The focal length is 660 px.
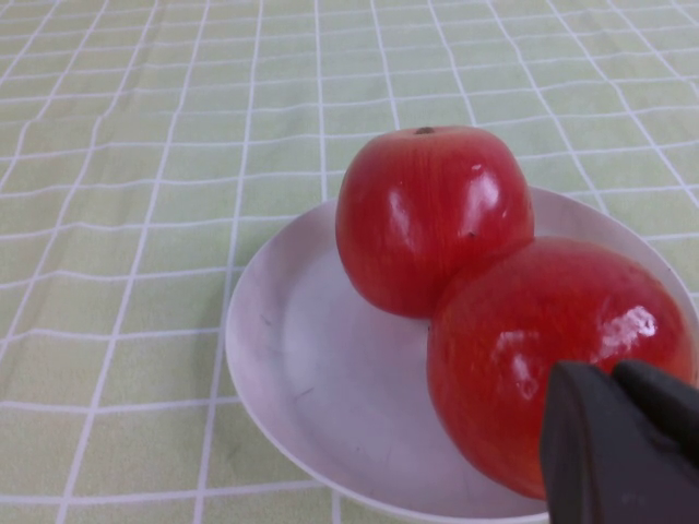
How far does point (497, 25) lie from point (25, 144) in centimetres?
35.7

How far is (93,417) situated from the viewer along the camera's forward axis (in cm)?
26.5

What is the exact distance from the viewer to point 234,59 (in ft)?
1.660

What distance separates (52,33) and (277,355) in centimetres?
43.6

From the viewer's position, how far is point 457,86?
0.452 m

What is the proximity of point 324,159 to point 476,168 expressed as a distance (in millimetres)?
175

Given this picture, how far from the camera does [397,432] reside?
0.247 m

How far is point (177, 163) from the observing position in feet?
1.315

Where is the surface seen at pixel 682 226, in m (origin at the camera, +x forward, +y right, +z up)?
(0.328, 0.166, 0.022)

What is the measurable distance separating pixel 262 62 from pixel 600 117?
9.65 inches

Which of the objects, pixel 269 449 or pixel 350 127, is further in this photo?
pixel 350 127

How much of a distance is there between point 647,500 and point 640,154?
348 mm

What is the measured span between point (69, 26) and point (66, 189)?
10.38 inches

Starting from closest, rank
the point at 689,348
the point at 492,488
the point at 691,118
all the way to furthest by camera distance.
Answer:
the point at 689,348 → the point at 492,488 → the point at 691,118

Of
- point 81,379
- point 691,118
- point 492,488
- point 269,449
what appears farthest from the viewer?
point 691,118

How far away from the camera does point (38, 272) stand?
332 millimetres

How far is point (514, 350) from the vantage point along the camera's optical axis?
18.4 centimetres

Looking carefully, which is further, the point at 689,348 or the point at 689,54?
the point at 689,54

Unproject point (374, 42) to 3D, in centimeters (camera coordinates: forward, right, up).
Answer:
(51.5, 2.2, 17.8)

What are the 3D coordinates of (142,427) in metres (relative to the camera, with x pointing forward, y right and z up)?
(0.260, -0.079, -0.061)

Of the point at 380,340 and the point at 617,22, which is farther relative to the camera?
the point at 617,22

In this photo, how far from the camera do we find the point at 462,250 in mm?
231

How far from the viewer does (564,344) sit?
17.9 cm
